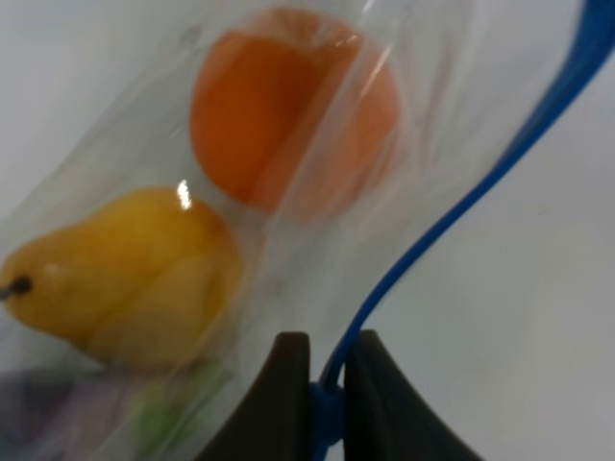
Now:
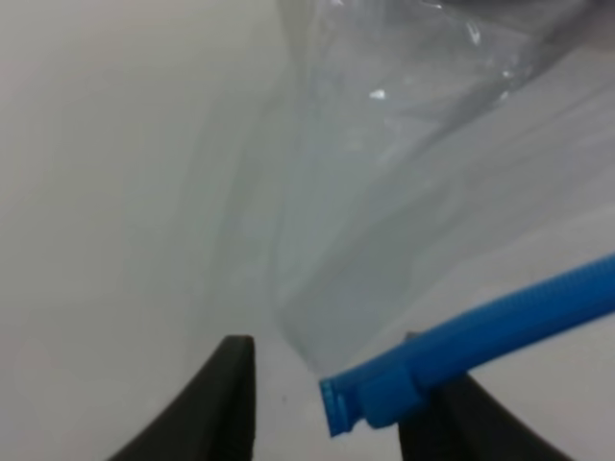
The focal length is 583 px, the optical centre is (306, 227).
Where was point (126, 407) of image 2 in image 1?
out of view
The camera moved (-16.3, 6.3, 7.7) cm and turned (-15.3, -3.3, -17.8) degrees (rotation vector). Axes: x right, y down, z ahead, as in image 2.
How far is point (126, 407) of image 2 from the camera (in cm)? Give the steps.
Match in image 1: out of view, so can't triangulate
Depth ≈ 19.7 cm
